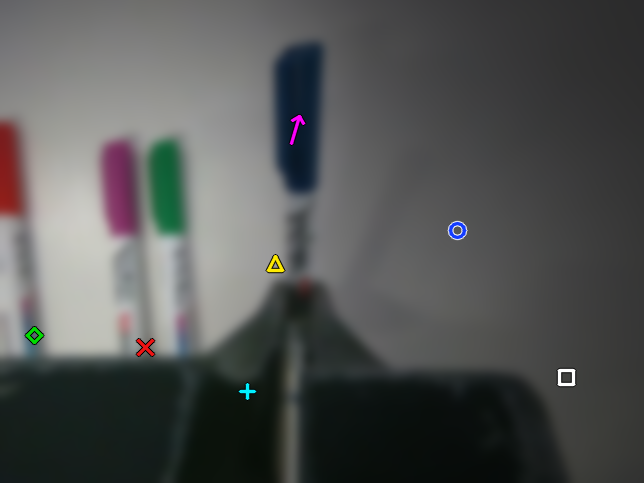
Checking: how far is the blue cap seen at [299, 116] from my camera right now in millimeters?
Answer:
114 mm
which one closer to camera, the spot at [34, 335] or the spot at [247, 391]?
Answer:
the spot at [247, 391]
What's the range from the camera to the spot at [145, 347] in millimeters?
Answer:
179 mm
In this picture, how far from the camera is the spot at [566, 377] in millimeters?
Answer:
186 mm
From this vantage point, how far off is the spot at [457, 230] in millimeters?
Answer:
187 mm
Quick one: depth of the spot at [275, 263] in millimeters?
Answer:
183 mm
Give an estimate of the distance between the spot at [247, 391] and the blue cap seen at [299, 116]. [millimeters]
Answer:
78 mm
